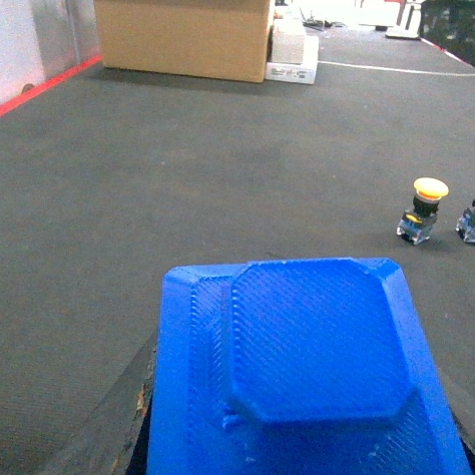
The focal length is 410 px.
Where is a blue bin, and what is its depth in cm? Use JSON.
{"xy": [296, 369], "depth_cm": 6.3}
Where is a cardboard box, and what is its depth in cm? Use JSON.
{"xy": [303, 73], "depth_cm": 113.6}
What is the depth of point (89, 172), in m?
0.635
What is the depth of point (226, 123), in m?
0.847
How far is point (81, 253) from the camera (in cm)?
47.0
